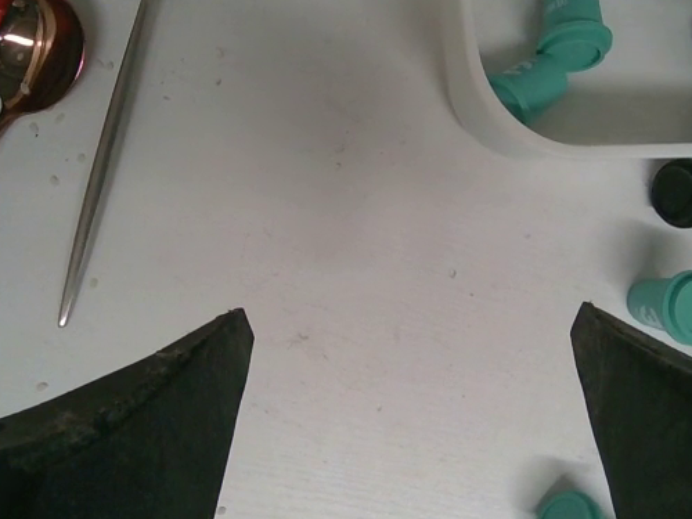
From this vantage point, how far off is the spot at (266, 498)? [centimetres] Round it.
27
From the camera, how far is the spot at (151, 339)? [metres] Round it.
0.26
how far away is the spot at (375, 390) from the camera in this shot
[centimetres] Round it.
27
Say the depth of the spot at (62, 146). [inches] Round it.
10
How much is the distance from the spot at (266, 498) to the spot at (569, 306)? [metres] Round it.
0.18
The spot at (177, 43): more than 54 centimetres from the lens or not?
no
